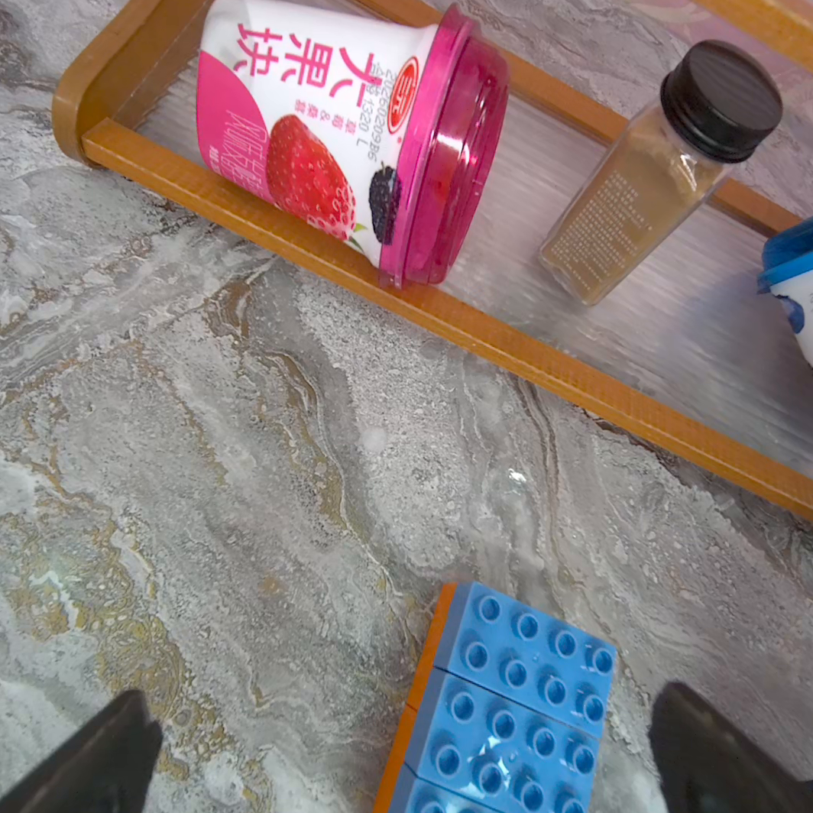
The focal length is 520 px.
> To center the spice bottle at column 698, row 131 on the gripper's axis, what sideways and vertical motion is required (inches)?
4.2 inches right, then 3.6 inches up
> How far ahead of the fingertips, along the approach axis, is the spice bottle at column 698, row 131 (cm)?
15.0 centimeters
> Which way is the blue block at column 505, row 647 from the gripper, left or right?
Right
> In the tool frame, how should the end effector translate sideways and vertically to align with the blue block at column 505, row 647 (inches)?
1.5 inches right, then 2.7 inches down
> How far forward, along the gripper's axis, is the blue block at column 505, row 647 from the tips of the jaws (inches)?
2.8 inches
